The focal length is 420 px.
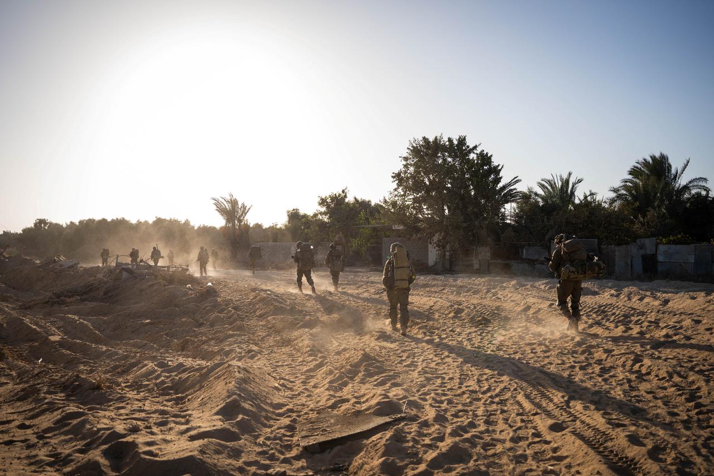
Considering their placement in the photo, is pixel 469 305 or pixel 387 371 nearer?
pixel 387 371

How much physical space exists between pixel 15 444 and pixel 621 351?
23.5ft

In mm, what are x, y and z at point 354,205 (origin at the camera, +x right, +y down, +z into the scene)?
(-207, -2665, 34500)

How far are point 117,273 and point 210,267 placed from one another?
2057 cm

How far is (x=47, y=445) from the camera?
11.5 ft

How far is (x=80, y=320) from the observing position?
1033 cm

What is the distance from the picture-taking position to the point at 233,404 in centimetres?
425

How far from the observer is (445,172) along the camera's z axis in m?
21.8

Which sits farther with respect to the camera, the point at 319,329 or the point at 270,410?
the point at 319,329

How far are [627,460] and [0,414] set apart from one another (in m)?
5.87

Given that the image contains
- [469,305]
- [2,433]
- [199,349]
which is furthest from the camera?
[469,305]

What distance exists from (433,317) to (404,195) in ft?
45.6

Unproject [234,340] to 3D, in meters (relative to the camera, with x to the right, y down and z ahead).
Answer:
(-2.37, 1.98, 8.09)

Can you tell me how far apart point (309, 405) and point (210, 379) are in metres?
1.42

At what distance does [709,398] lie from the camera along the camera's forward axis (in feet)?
14.0

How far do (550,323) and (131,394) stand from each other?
24.7 feet

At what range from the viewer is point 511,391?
16.1 ft

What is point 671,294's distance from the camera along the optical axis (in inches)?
398

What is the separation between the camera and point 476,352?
670 centimetres

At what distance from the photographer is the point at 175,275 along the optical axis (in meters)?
17.3

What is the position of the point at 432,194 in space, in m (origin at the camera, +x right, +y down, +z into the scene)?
(4.05, -2.33, 22.45)

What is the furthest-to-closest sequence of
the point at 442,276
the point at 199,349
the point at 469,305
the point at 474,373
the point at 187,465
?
the point at 442,276, the point at 469,305, the point at 199,349, the point at 474,373, the point at 187,465

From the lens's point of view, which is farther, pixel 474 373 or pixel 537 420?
pixel 474 373
